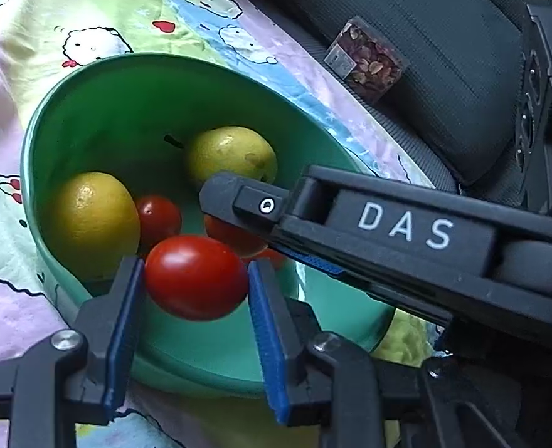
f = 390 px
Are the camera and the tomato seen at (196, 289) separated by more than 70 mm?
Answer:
yes
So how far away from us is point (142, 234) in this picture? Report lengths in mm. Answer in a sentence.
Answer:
Point (142, 234) sits about 197 mm away.
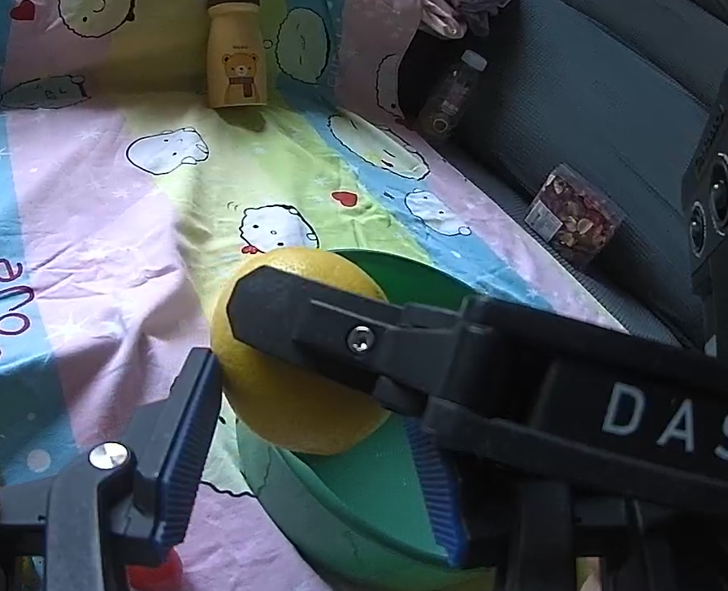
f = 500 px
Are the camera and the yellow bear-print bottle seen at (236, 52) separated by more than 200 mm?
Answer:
yes
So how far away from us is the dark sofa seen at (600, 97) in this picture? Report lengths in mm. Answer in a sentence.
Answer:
The dark sofa seen at (600, 97) sits about 698 mm away.
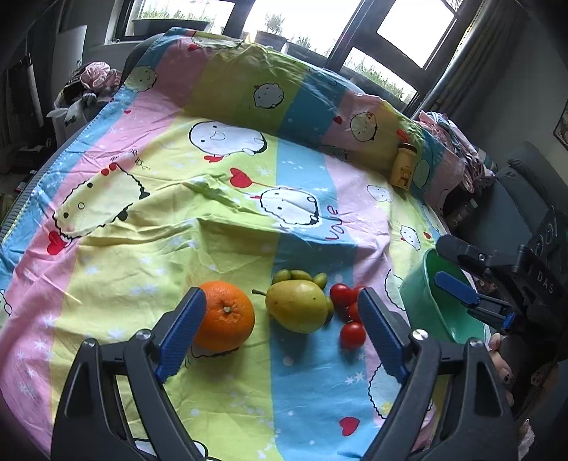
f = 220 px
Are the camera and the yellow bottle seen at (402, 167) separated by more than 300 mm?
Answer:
yes
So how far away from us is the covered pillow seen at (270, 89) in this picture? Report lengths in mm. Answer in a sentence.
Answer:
The covered pillow seen at (270, 89) sits about 456 mm away.
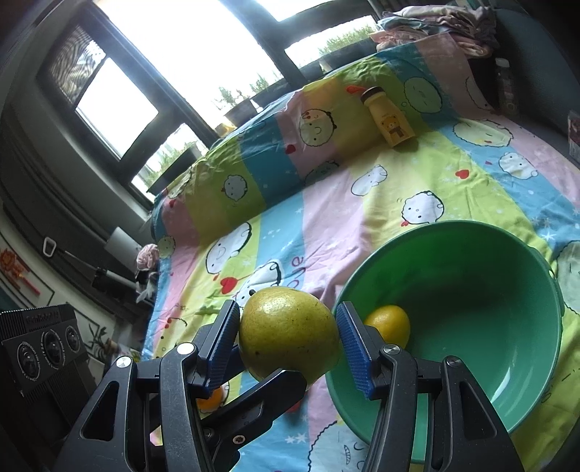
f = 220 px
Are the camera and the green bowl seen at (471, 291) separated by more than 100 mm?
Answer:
yes
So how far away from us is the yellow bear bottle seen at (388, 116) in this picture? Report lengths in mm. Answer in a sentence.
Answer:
The yellow bear bottle seen at (388, 116) sits about 373 mm away.
